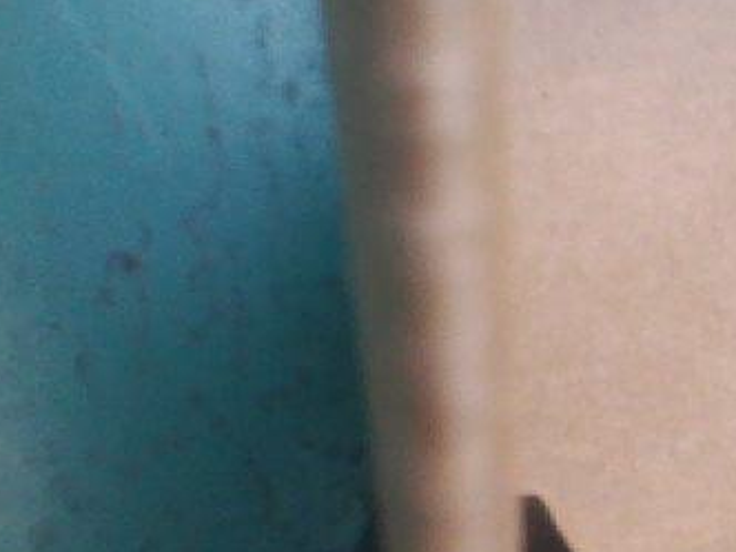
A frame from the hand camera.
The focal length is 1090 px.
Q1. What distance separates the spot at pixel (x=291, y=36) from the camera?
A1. 190 mm

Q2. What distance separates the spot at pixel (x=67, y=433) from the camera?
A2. 199 mm

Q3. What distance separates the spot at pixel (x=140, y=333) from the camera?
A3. 196 mm

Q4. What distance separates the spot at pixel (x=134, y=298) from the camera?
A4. 196 mm

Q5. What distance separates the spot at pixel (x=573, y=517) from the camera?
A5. 200 mm

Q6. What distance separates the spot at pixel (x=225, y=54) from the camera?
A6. 190 mm

